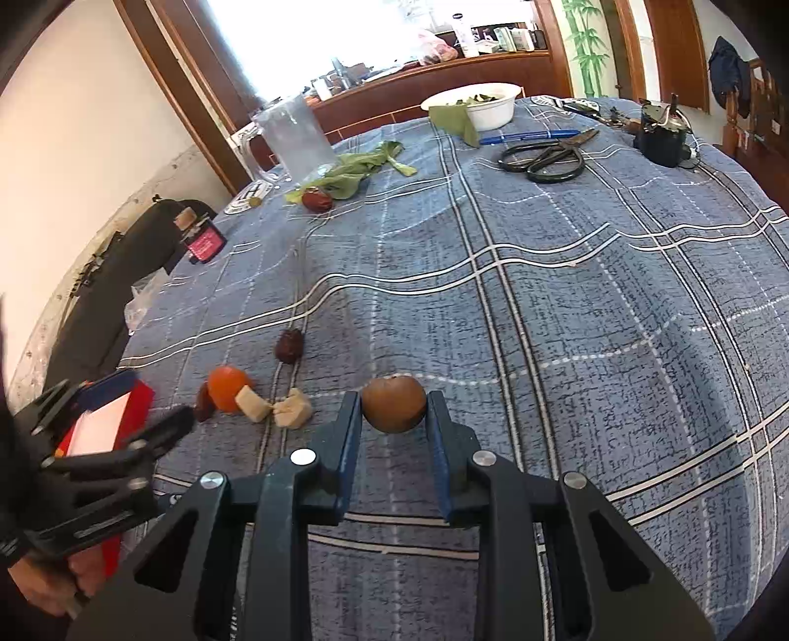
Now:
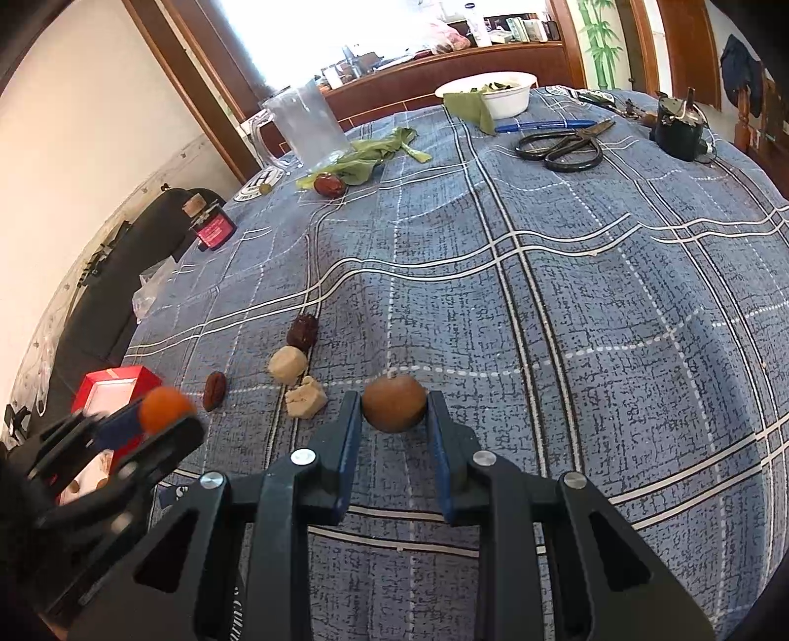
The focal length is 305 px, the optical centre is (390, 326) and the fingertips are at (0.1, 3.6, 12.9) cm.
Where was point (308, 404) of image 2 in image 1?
[295, 415]
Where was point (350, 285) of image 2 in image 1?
[335, 300]
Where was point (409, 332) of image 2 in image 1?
[391, 342]
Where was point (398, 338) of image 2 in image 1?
[381, 348]
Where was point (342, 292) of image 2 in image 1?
[327, 306]
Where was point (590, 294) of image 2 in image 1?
[567, 304]
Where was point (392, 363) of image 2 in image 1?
[376, 374]
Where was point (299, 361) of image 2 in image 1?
[286, 373]
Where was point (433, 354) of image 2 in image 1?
[413, 362]
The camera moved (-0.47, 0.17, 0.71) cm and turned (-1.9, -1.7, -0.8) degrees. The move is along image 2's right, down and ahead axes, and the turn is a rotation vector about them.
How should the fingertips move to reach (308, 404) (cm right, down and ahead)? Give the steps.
Same point in image 1: (295, 415)
Lens distortion: small
With the camera's turn undone = (295, 415) rotated by (1.9, 1.7, 0.8) degrees = (305, 402)
Parallax in x = 305 − 308 = -3 px, too small to triangulate
Estimated depth ≈ 15.5 cm
Right of the camera ≈ -4.4 cm
Down from the camera ≈ 4.2 cm
Offset = (right, down, depth) − fingertips = (-4.4, 4.2, 15.5) − (0.1, 3.6, 12.9) = (-4.5, 0.6, 2.6) cm
Between the fingers? no
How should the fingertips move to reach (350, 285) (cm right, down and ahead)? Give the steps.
Same point in image 1: (335, 300)
Lens distortion: small
With the camera's turn undone = (335, 300) rotated by (1.9, 1.7, 0.8) degrees = (345, 289)
Parallax in x = 345 − 350 = -5 px, too small to triangulate
Estimated depth ≈ 19.3 cm
Right of the camera = (x − centre x) × depth ÷ focal length = (350 − 390) × 19.3 ÷ 305 = -2.5 cm
Down from the camera = (y − centre y) × depth ÷ focal length = (285 − 326) × 19.3 ÷ 305 = -2.6 cm
Offset = (right, down, depth) − fingertips = (-2.5, -2.6, 19.3) − (0.1, 3.6, 12.9) = (-2.6, -6.2, 6.4) cm
Between the fingers? no
